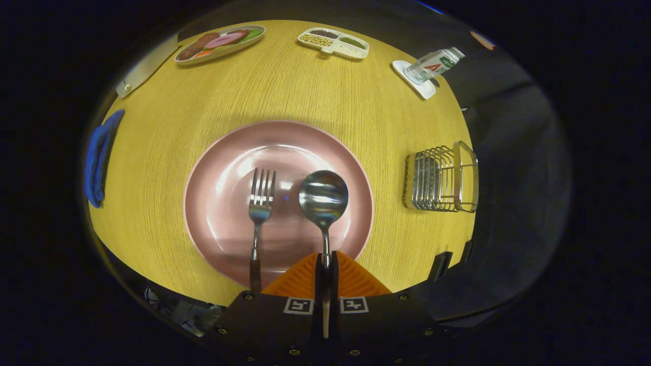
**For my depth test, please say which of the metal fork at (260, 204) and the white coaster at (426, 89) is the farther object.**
The white coaster.

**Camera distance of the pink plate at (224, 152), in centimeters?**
Approx. 14.7cm.

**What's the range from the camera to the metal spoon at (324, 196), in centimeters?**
Approx. 13.5cm.

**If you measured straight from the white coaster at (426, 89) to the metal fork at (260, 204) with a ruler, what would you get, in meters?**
Approx. 0.491m.

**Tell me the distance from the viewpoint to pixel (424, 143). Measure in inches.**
Approx. 10.8in.

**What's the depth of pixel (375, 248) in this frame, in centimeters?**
Approx. 21.9cm.

